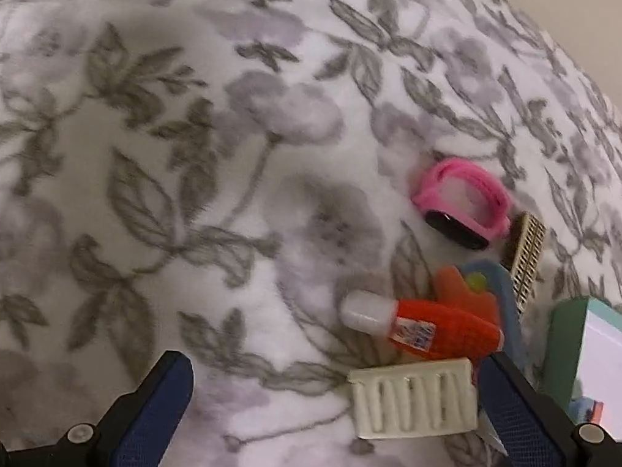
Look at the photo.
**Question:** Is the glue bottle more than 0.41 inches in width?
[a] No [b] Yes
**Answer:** b

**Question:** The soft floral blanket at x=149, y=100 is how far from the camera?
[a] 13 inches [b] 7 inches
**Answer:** b

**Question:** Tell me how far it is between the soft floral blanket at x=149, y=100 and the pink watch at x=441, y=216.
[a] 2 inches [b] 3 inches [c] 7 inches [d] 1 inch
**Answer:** c

